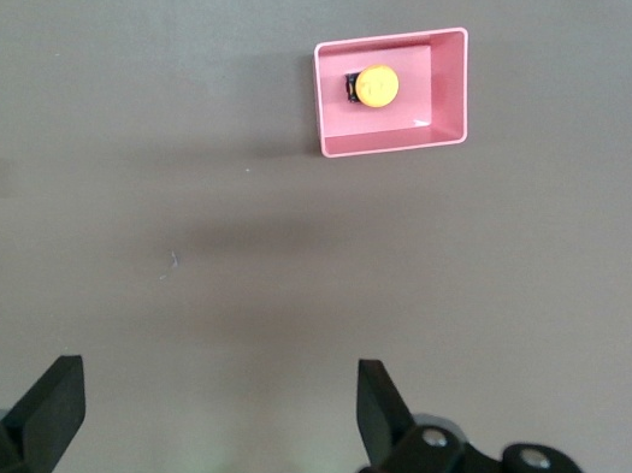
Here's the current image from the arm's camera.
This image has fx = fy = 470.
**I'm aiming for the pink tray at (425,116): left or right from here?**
right

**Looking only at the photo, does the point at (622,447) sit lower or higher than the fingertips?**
Lower.

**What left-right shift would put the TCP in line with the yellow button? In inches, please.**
4.9 right

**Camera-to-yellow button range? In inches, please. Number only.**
16.9

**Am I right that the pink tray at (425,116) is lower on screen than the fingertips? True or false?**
False.

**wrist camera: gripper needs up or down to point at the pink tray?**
up

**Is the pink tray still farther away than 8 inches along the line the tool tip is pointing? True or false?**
True.

